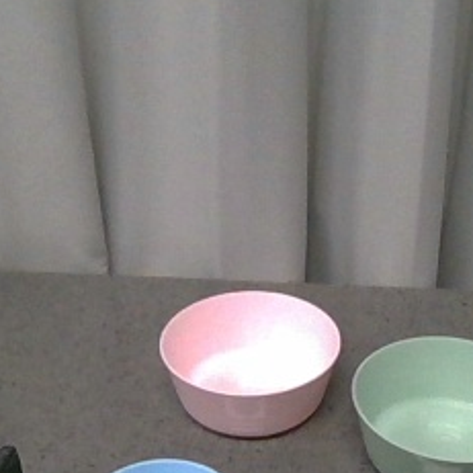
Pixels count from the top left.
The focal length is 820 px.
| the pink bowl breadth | 4.5 in. |
